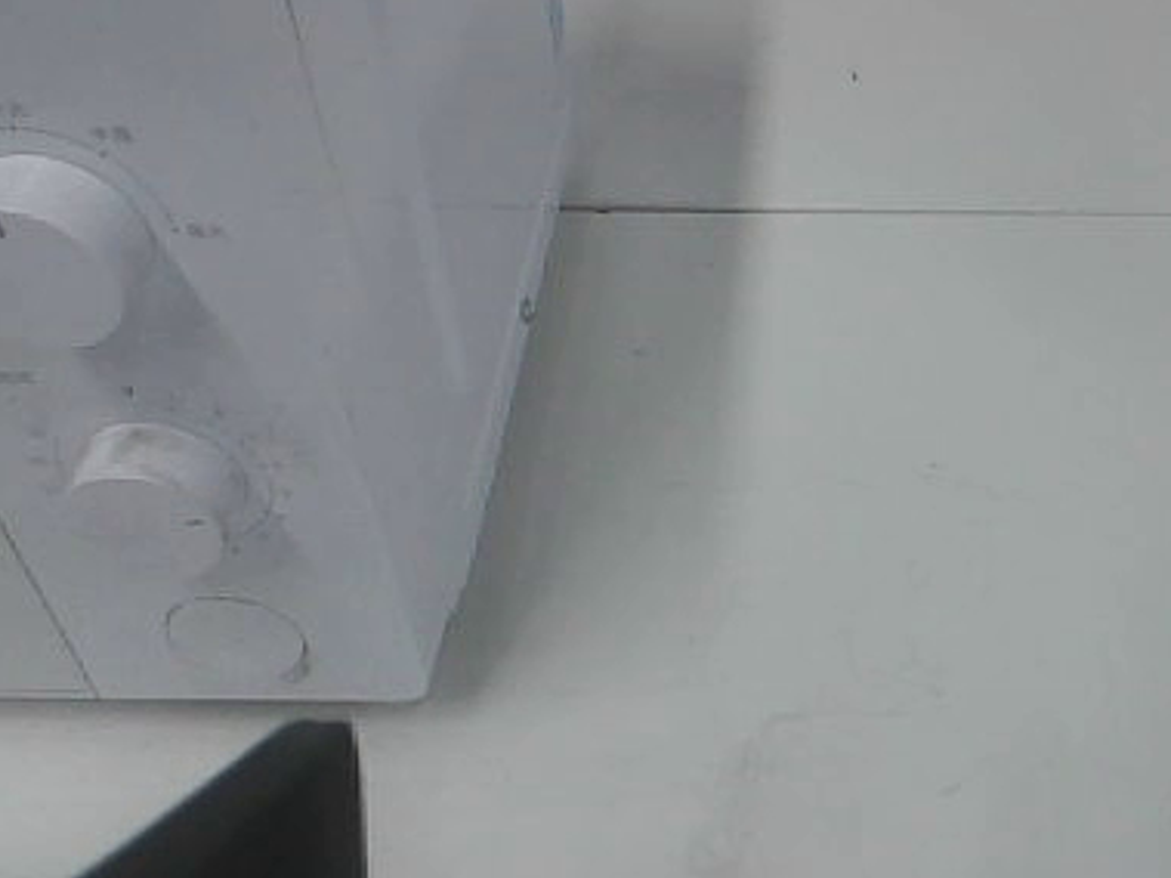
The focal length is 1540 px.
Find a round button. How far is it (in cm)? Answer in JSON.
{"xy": [41, 245], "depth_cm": 30.0}
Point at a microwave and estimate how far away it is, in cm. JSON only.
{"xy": [199, 81], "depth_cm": 29.4}
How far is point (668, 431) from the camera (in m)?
0.531
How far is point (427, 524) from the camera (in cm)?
42.1
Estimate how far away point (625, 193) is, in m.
0.628
